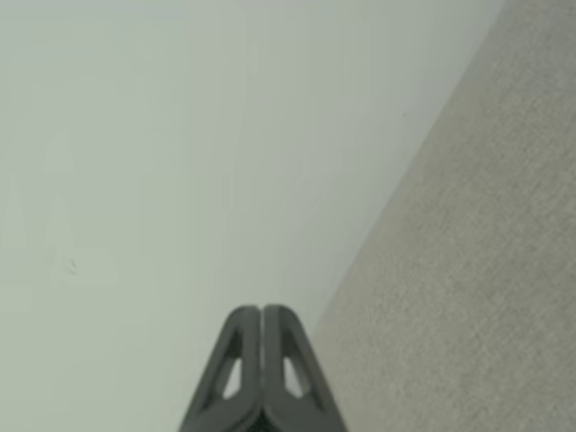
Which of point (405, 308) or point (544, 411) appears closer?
point (544, 411)

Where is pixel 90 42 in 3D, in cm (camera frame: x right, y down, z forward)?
(-19.3, -16.8, 56.9)

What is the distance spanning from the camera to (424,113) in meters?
0.602

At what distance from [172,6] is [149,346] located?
0.416 metres

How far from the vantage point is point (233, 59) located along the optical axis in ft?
1.890

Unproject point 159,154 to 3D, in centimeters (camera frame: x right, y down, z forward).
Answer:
(-13.9, -6.7, 62.0)

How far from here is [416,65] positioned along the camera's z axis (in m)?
0.582

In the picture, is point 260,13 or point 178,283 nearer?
point 260,13

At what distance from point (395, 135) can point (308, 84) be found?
10.4cm

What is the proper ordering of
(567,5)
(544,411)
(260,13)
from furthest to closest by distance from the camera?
1. (260,13)
2. (567,5)
3. (544,411)

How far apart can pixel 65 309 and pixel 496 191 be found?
587 mm

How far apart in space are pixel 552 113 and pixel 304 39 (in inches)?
13.12

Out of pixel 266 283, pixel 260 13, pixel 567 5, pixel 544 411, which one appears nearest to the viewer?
pixel 544 411

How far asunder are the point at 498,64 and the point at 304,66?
0.255m

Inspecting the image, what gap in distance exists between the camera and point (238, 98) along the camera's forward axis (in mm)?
593

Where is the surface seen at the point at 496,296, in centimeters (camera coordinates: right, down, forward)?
(9.3, 3.6, 26.1)

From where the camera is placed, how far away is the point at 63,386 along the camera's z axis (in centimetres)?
78.0

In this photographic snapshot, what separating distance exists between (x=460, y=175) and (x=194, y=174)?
0.351 metres

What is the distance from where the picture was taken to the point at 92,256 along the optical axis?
2.226ft

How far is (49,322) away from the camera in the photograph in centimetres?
72.6

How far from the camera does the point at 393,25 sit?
56.4cm

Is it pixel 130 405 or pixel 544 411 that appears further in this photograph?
pixel 130 405

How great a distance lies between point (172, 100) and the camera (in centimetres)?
59.4
